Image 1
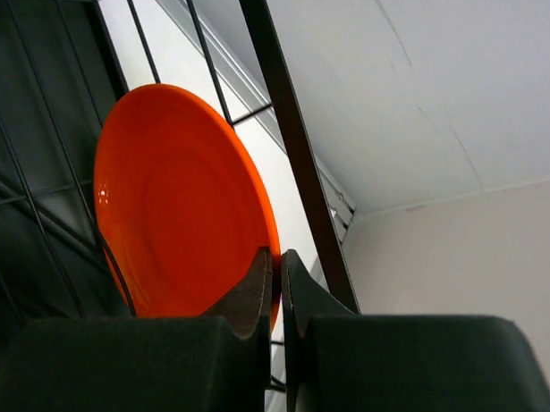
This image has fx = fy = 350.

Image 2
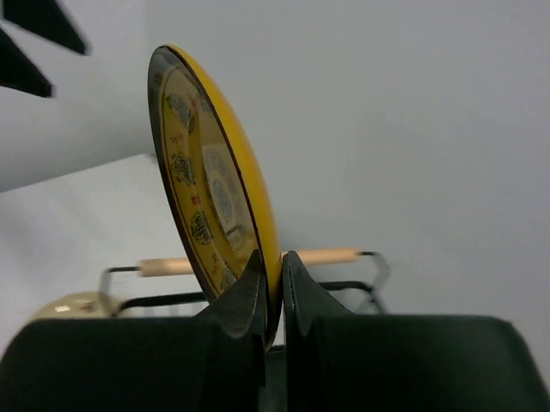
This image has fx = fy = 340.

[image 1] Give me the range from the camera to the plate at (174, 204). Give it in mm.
About 195 millimeters.
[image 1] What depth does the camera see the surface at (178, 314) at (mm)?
About 201 millimeters.
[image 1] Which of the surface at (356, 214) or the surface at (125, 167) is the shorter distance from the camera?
The surface at (125, 167).
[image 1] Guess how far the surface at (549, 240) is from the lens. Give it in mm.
About 342 millimeters.
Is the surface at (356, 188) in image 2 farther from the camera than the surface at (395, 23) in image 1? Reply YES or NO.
YES.
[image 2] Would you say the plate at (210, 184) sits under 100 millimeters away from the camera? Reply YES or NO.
NO.
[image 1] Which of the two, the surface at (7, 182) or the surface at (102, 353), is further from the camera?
The surface at (7, 182).
